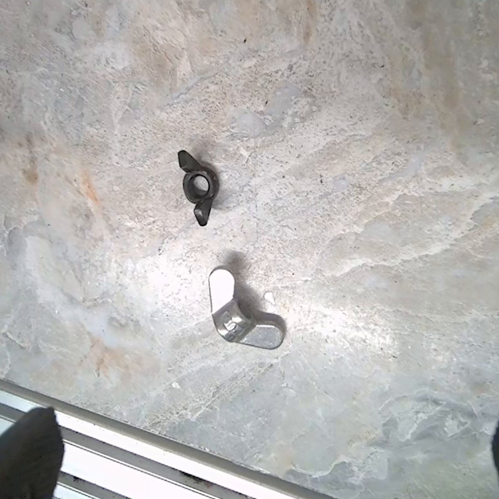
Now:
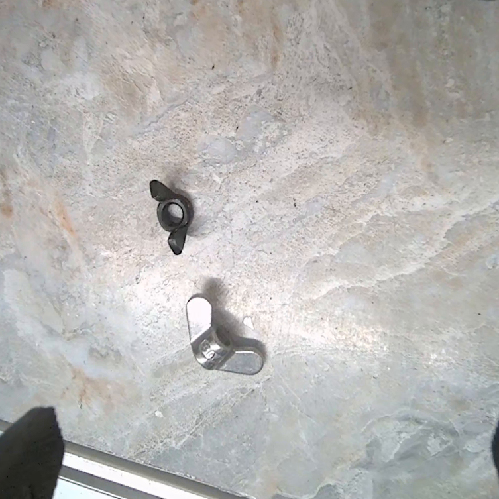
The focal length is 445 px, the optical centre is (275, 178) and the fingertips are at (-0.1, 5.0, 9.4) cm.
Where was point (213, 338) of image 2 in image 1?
[235, 310]
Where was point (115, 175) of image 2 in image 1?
[142, 146]
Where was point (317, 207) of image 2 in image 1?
[344, 184]
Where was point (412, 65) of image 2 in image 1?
[446, 44]
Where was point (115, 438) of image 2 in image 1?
[131, 407]
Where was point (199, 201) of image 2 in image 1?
[225, 175]
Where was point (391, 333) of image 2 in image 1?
[412, 313]
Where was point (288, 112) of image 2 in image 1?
[319, 88]
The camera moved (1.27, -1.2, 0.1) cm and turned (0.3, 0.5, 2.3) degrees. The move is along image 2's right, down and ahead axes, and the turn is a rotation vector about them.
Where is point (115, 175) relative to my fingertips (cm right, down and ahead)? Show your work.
Match in image 1: (142, 146)
Lens distortion: small
Without the rotation = (142, 146) rotated by (-0.3, -0.5, -2.3) degrees = (137, 154)
Disparity in x = 137 - 115 = 22 px
Pixels from centre = 137 - 275 = -138 px
Depth = (focal length * move right - pixels from centre * move ahead) / disparity = (445 * 1.27 - (-138) * 0.1) / 22 = (565.15 - (-13.8)) / 22 = 578.95 / 22 = 26.3 cm
Right of the camera = (x - centre x) * depth / focal length = (115 - 275) * 26.3 / 445 = -9.5 cm
Down from the camera = (y - centre y) * depth / focal length = (175 - 178) * 26.3 / 445 = -0.2 cm
From the fingertips = (right, down, depth) - fingertips = (-9.5, -0.2, 26.3) - (-0.1, 5.0, 9.4) = (-9.4, -5.2, 16.9) cm
Between the fingers? no
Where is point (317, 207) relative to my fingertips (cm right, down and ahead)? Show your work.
Match in image 1: (344, 184)
Lens distortion: small
Without the rotation = (344, 184) rotated by (-0.3, -0.5, -2.3) degrees = (340, 184)
Disparity in x = 340 - 317 = 23 px
Pixels from centre = 340 - 275 = 65 px
Depth = (focal length * move right - pixels from centre * move ahead) / disparity = (445 * 1.27 - 65 * 0.1) / 23 = (565.15 - 6.5) / 23 = 558.65 / 23 = 24.3 cm
Right of the camera ≈ 2.3 cm
Down from the camera ≈ 1.4 cm
From the fingertips = (right, down, depth) - fingertips = (2.3, 1.4, 24.3) - (-0.1, 5.0, 9.4) = (2.4, -3.6, 14.9) cm
Between the fingers? no
